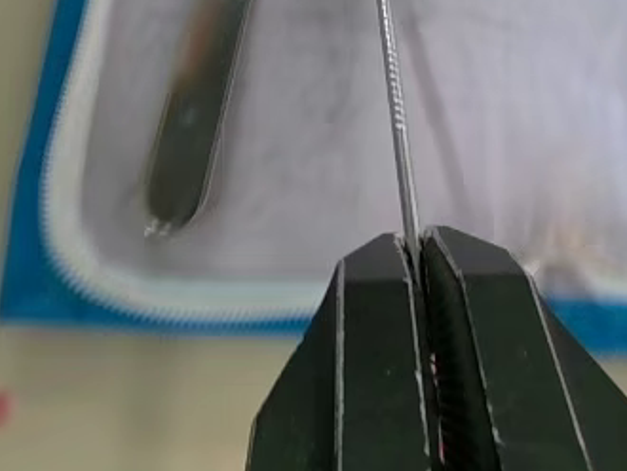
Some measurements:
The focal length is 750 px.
Could you estimate how far pixel (282,124) is from the camera in cm? Roughly is fine. Format: JSON

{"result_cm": 14}

What is the distance between the camera and pixel (493,27) in cm? Roughly is fine. Format: JSON

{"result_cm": 15}

How far into the scene is pixel (384,426), counting from the camera in cm? Roughly is fine. Format: JSON

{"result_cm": 6}

Please tell me the depth of pixel (255,99) as seen from the camera. (Unit: cm) Roughly is fine. Format: JSON

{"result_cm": 14}

